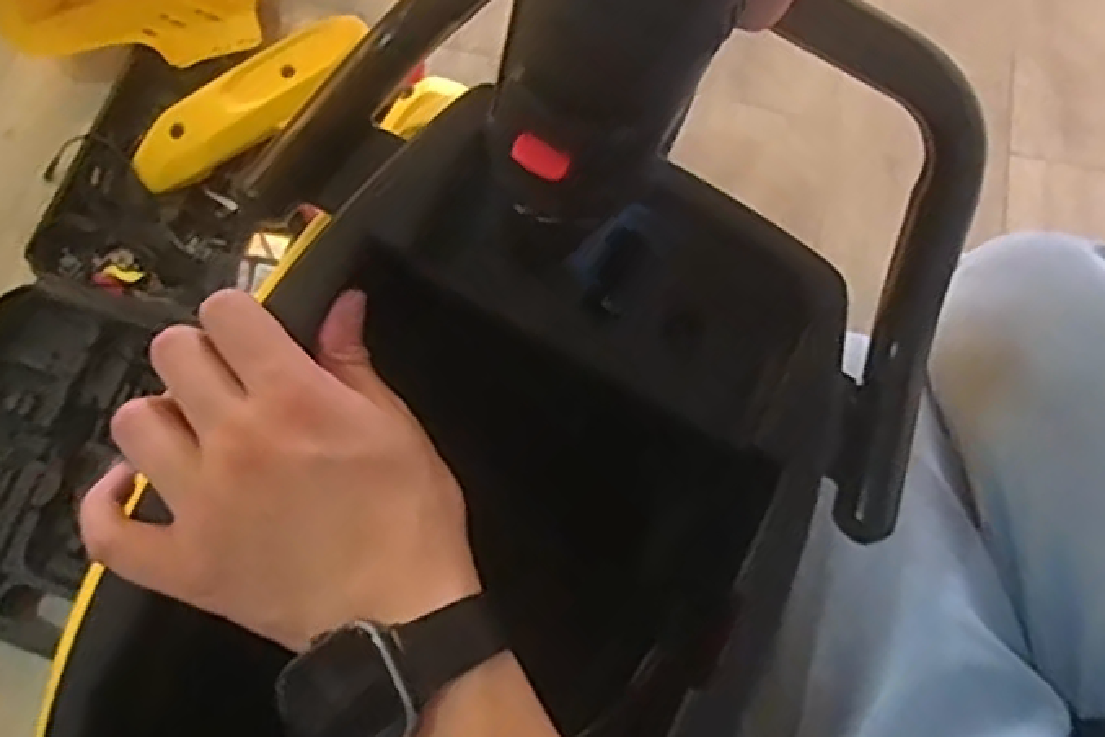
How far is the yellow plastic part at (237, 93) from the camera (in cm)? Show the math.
Endpoints: (135, 173), (367, 29)
Physical size ≈ 30.6 cm
Size in the image = √((367 - 135)² + (173 - 29)²) = 273 px
Focal length ≈ 950 px
Distance = focal length × physical size / size in the image = 950 × 30.6 / 273 = 106.5 cm
